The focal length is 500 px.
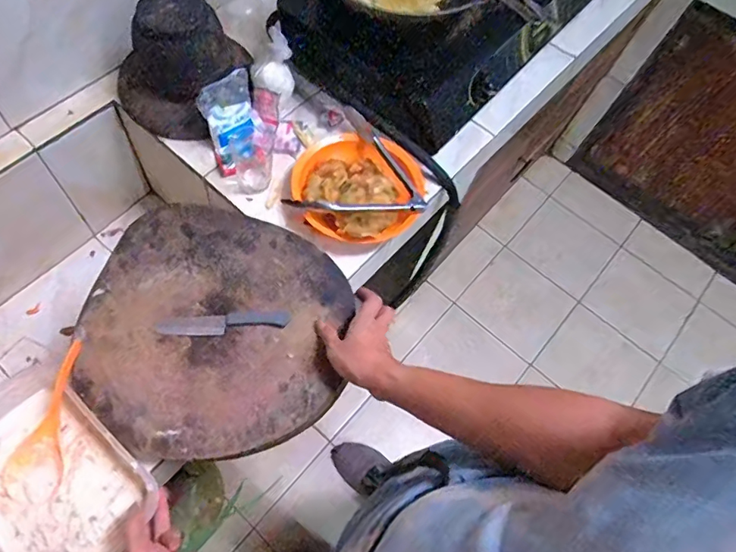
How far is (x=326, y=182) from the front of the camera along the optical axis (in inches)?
30.14

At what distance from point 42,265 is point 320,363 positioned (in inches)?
27.47

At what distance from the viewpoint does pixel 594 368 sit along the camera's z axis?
5.098 ft

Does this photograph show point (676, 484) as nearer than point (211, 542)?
Yes

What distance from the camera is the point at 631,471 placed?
310mm

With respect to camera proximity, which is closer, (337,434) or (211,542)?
(211,542)

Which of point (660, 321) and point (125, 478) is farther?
point (660, 321)

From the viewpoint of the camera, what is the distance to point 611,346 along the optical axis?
160.7 cm

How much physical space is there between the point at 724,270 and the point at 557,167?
0.630 meters

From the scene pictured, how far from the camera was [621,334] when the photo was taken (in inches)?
64.26

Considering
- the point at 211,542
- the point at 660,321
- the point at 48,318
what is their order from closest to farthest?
the point at 48,318
the point at 211,542
the point at 660,321

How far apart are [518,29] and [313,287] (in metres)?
0.616

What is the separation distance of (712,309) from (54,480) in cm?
189.4

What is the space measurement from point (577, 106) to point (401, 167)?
113.4cm

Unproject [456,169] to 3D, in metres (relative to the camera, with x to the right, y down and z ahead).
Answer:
(0.182, -0.223, 1.060)

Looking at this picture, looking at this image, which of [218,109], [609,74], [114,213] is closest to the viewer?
[218,109]

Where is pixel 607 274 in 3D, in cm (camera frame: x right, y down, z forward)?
(77.6, -0.6, 170.1)

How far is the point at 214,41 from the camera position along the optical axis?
2.593ft

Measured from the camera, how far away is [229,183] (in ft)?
2.622

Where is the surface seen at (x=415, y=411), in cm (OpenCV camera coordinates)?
(5.1, 14.8, 55.0)

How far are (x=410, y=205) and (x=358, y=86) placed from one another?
26.1 cm

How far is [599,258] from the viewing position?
1.700 m

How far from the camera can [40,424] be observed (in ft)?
1.893
